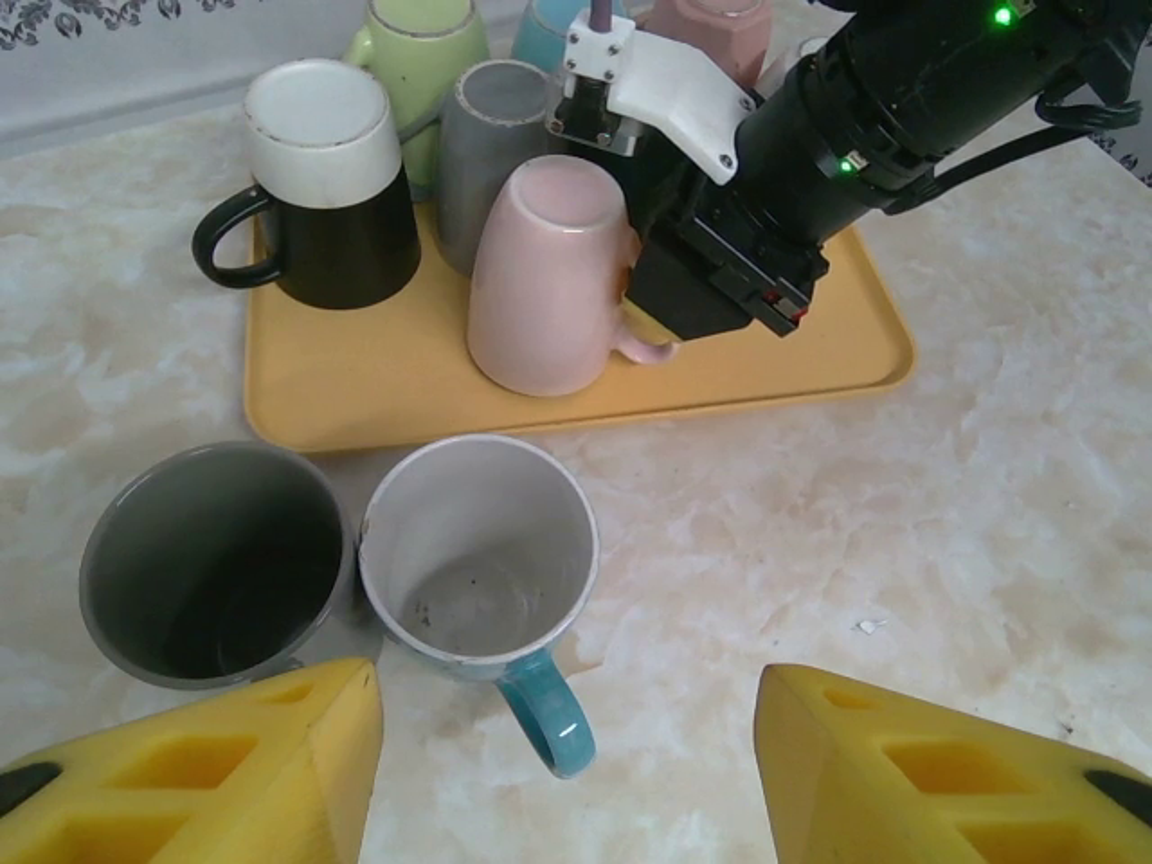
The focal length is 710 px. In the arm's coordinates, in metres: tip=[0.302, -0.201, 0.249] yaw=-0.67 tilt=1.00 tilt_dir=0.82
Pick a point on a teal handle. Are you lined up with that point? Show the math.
Teal handle: pixel (537, 693)
Spot straight below the gripper: (491, 805)
Error right in the image ≈ 0.010 m
Error up in the image ≈ 0.029 m
Image right, in the arm's axes = (cos(yaw), sin(yaw)) = (cos(-0.67), sin(-0.67)) = (0.784, -0.621)
Image up, in the arm's axes = (-sin(yaw), cos(yaw)) = (0.621, 0.784)
Move = error right × image right + error up × image up = 0.010 × (0.784, -0.621) + 0.029 × (0.621, 0.784) = (0.026, 0.017) m
New position = tip + move = (0.302, -0.201) + (0.026, 0.017) = (0.328, -0.184) m
Distance to move = √(0.026² + 0.017²) = 0.031 m
Lined up (within 0.02 m)? 0.031 ≥ 0.02, so no
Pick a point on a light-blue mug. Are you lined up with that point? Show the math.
Light-blue mug: pixel (542, 35)
Spot straight below the gripper: (491, 805)
Error right in the image ≈ -0.001 m
Error up in the image ≈ 0.365 m
Image right, in the arm's axes = (cos(yaw), sin(yaw)) = (cos(-0.67), sin(-0.67)) = (0.784, -0.621)
Image up, in the arm's axes = (-sin(yaw), cos(yaw)) = (0.621, 0.784)
Move = error right × image right + error up × image up = -0.001 × (0.784, -0.621) + 0.365 × (0.621, 0.784) = (0.226, 0.287) m
New position = tip + move = (0.302, -0.201) + (0.226, 0.287) = (0.528, 0.086) m
Distance to move = √(0.226² + 0.287²) = 0.365 m
Lined up (within 0.02 m)? 0.365 ≥ 0.02, so no
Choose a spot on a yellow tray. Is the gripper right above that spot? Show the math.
Yellow tray: pixel (382, 377)
Spot straight below the gripper: (491, 805)
Error right in the image ≈ -0.072 m
Error up in the image ≈ 0.206 m
Image right, in the arm's axes = (cos(yaw), sin(yaw)) = (cos(-0.67), sin(-0.67)) = (0.784, -0.621)
Image up, in the arm's axes = (-sin(yaw), cos(yaw)) = (0.621, 0.784)
Move = error right × image right + error up × image up = -0.072 × (0.784, -0.621) + 0.206 × (0.621, 0.784) = (0.071, 0.206) m
New position = tip + move = (0.302, -0.201) + (0.071, 0.206) = (0.373, 0.005) m
Distance to move = √(0.071² + 0.206²) = 0.218 m
Lined up (within 0.02 m)? 0.218 ≥ 0.02, so no
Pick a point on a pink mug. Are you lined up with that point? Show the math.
Pink mug: pixel (558, 243)
Spot straight below the gripper: (491, 805)
Error right in the image ≈ 0.011 m
Error up in the image ≈ 0.213 m
Image right, in the arm's axes = (cos(yaw), sin(yaw)) = (cos(-0.67), sin(-0.67)) = (0.784, -0.621)
Image up, in the arm's axes = (-sin(yaw), cos(yaw)) = (0.621, 0.784)
Move = error right × image right + error up × image up = 0.011 × (0.784, -0.621) + 0.213 × (0.621, 0.784) = (0.141, 0.160) m
New position = tip + move = (0.302, -0.201) + (0.141, 0.160) = (0.443, -0.041) m
Distance to move = √(0.141² + 0.160²) = 0.213 m
Lined up (within 0.02 m)? 0.213 ≥ 0.02, so no
